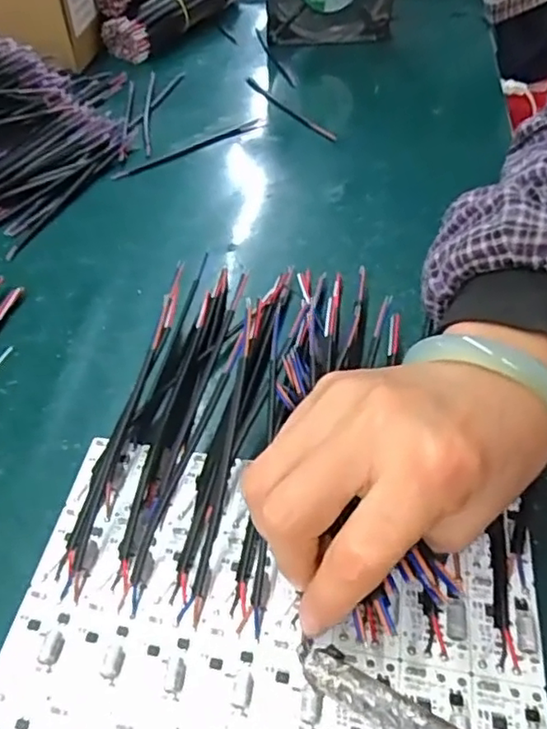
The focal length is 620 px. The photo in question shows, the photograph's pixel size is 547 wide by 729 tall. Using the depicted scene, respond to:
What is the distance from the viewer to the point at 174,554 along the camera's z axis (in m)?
0.266

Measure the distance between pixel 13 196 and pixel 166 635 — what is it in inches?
13.93

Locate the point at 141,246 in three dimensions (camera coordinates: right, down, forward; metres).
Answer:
(-0.094, -0.081, 0.426)

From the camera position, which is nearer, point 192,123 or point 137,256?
point 137,256

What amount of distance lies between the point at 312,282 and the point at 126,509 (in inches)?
7.17

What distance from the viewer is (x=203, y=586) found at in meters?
0.256

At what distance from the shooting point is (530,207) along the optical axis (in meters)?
0.283

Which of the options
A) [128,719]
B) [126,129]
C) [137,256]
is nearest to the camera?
[128,719]

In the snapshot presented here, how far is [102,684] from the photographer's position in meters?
0.229

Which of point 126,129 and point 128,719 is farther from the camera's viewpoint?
point 126,129

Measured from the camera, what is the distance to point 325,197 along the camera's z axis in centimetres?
45.6

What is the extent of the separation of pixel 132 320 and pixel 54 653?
197 millimetres

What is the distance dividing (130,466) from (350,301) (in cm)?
17.2

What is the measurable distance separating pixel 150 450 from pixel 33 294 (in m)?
0.154

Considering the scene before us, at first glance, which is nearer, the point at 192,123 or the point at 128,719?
the point at 128,719

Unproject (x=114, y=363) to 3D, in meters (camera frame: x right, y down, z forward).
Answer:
(-0.092, 0.000, 0.345)

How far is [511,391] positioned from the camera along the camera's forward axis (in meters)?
0.235

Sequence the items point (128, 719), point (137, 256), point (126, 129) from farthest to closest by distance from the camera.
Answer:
point (126, 129), point (137, 256), point (128, 719)

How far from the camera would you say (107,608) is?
0.249 metres

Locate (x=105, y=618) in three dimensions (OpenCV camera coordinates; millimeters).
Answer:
(-70, 104, 246)

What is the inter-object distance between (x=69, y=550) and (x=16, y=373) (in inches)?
4.88

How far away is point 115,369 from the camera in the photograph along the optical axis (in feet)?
1.120

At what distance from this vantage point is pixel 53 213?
451mm
